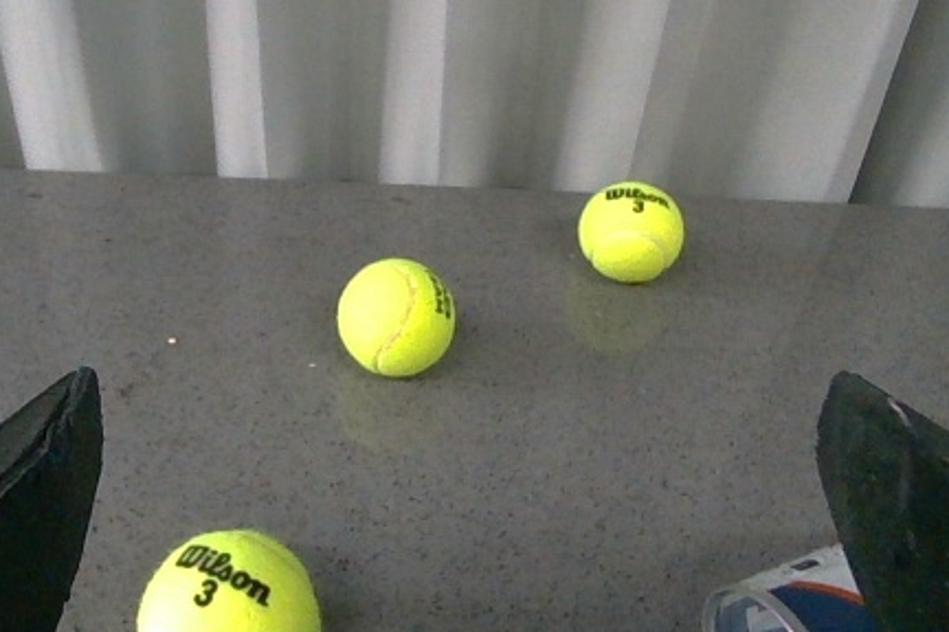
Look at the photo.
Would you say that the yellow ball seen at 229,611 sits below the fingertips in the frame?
Yes.
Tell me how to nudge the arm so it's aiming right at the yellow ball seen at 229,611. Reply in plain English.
Approximately 60 millimetres to the left and 206 millimetres down.
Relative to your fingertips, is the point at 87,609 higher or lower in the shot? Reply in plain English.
The point at 87,609 is lower in the shot.
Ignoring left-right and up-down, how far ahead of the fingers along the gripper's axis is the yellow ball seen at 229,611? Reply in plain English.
123 millimetres.
